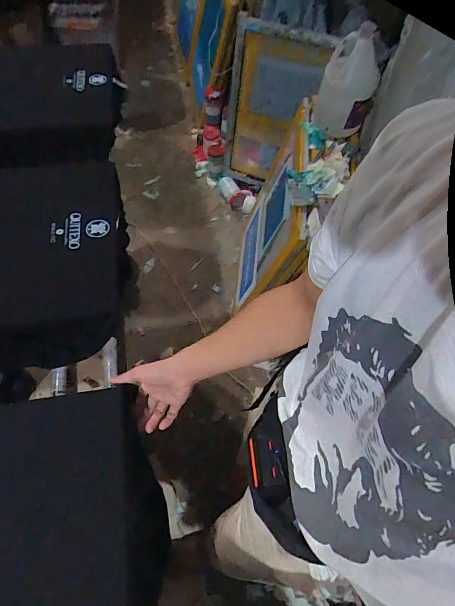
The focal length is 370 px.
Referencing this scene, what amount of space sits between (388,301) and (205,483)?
1266mm

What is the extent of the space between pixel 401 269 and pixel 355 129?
3.493ft

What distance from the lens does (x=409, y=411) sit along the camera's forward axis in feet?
0.877

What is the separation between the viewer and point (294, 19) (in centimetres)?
193.2

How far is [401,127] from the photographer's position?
11.41 inches

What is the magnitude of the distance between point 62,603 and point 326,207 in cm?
134.8

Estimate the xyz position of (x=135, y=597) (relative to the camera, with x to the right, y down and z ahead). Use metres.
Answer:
(-0.286, 0.918, 1.149)

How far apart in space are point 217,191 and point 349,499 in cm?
216.5

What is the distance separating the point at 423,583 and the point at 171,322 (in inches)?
59.13

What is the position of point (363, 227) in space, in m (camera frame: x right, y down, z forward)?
(0.118, -0.066, 0.322)

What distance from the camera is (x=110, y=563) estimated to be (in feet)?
3.822

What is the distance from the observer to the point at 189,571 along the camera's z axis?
1.195 m

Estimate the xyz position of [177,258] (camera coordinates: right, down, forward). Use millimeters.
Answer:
(-259, -230, 1905)

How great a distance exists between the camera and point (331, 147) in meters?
1.189

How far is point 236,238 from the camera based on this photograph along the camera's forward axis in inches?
82.42

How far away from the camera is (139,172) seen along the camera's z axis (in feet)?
7.499

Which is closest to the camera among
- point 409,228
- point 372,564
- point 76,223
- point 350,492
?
point 409,228

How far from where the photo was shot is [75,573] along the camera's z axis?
1.121m

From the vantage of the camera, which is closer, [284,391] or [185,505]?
[284,391]

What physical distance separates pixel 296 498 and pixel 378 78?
3.701 ft

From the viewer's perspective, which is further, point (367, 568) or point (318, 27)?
point (318, 27)

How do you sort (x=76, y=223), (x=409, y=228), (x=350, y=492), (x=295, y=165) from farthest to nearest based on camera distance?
(x=295, y=165) > (x=76, y=223) > (x=350, y=492) > (x=409, y=228)

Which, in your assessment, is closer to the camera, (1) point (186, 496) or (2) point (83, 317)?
(2) point (83, 317)
